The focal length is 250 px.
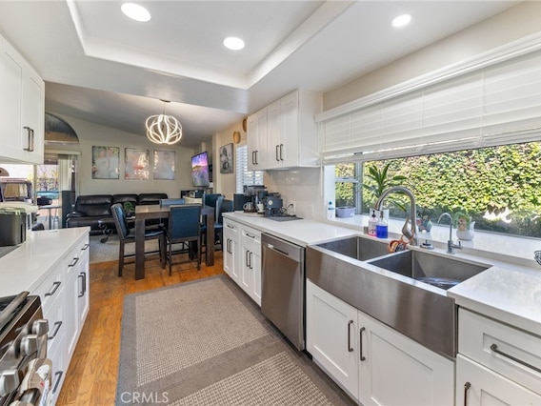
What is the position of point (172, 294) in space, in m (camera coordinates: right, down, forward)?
(-1.14, 1.07, 3.01)

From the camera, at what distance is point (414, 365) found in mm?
1106

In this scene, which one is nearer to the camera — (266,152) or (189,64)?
(189,64)

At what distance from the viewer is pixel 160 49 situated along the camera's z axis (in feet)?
7.15

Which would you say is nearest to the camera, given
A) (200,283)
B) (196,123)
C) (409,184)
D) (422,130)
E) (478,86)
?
(478,86)

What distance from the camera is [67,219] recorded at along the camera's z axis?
598 cm

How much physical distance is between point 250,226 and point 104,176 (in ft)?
21.5

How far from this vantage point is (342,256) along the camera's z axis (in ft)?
4.98

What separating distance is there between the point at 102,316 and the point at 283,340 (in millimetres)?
1810

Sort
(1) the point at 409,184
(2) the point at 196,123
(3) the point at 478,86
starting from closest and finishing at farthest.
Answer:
(3) the point at 478,86 → (1) the point at 409,184 → (2) the point at 196,123

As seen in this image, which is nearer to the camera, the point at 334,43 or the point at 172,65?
the point at 334,43

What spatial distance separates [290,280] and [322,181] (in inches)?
46.4

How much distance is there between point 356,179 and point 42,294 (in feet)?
8.23

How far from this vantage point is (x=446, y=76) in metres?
1.53

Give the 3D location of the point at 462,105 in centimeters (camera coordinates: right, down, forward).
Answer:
(118, -60, 149)

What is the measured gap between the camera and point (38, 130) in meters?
2.28

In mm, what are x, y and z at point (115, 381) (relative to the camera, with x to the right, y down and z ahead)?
(-1026, 1191, 1722)

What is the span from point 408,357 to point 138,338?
81.8 inches

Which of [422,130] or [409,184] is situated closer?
[422,130]

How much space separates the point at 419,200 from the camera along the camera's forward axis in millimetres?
2003

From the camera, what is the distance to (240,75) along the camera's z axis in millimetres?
2618

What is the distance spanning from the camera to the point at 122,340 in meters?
2.16

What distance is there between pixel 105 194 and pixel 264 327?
6.67m
